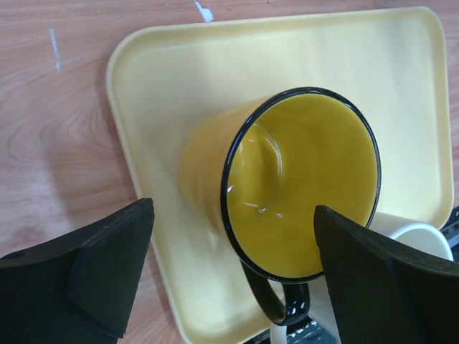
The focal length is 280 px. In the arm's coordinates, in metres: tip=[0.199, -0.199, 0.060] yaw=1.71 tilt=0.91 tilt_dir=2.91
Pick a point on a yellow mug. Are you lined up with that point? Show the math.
Yellow mug: at (282, 154)
Going straight down, the gripper lands at: (203, 197)
Gap right in the picture: about 0.054 m
Gap up in the picture: about 0.032 m
Picture right, in the arm's axes = (cos(yaw), sin(yaw)) = (cos(1.71), sin(1.71)) = (-0.139, 0.990)
Picture up, in the arm's axes = (-sin(yaw), cos(yaw)) = (-0.990, -0.139)
Move = gap right * picture right + gap up * picture up = 0.054 * (-0.139, 0.990) + 0.032 * (-0.990, -0.139) = (-0.039, 0.049) m
Goal = tip + move = (0.199, -0.199) + (-0.039, 0.049) = (0.160, -0.150) m
Length of the move = sqrt((-0.039)^2 + 0.049^2) = 0.063 m
Lined up (within 0.02 m)? 0.063 >= 0.02, so no
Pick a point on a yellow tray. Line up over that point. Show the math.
Yellow tray: at (174, 75)
Going straight down, the gripper lands at: (203, 197)
Gap right in the picture: about -0.022 m
Gap up in the picture: about 0.079 m
Picture right, in the arm's axes = (cos(yaw), sin(yaw)) = (cos(1.71), sin(1.71)) = (-0.139, 0.990)
Picture up, in the arm's axes = (-sin(yaw), cos(yaw)) = (-0.990, -0.139)
Move = gap right * picture right + gap up * picture up = -0.022 * (-0.139, 0.990) + 0.079 * (-0.990, -0.139) = (-0.075, -0.033) m
Goal = tip + move = (0.199, -0.199) + (-0.075, -0.033) = (0.124, -0.232) m
Length of the move = sqrt((-0.075)^2 + (-0.033)^2) = 0.082 m
Lined up to begin with (within 0.02 m)? 0.082 >= 0.02, so no
